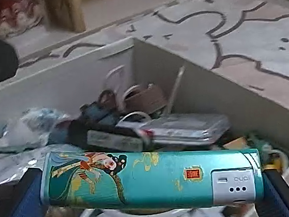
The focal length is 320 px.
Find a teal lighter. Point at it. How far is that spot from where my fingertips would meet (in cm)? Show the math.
Where the fingertips would meet: pixel (156, 176), depth ≈ 12.9 cm
Teal lighter: pixel (151, 177), depth ≈ 10.7 cm
Ahead = object depth − fingertip depth = 10.7 − 12.9 = -2.2 cm
Right of the fingertips ≈ -0.2 cm
Down from the fingertips ≈ -0.6 cm
Total distance = √(ahead² + right² + down²) = √((-2.2)² + (-0.2)² + (-0.6)²) = 2.3 cm
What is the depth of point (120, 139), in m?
0.271
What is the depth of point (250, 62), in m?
0.569
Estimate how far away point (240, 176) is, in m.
0.105
